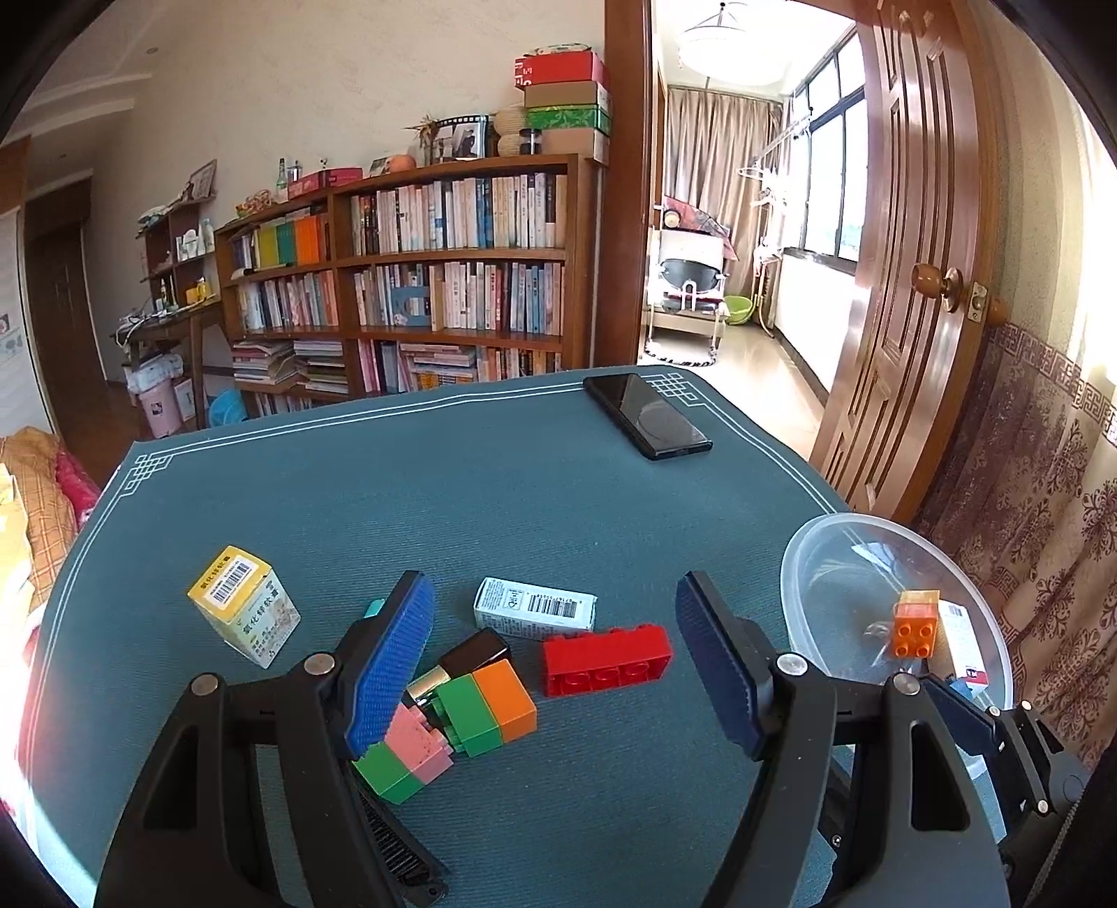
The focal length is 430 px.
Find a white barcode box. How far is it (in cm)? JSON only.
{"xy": [536, 606], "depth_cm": 22.5}
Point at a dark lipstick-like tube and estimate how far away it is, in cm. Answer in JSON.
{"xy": [475, 650], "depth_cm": 20.7}
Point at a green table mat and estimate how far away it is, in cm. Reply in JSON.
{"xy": [489, 489], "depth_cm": 34.3}
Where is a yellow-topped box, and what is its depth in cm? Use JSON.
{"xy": [245, 605], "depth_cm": 17.6}
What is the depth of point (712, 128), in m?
3.34
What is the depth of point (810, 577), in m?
0.24
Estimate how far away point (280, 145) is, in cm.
114.6
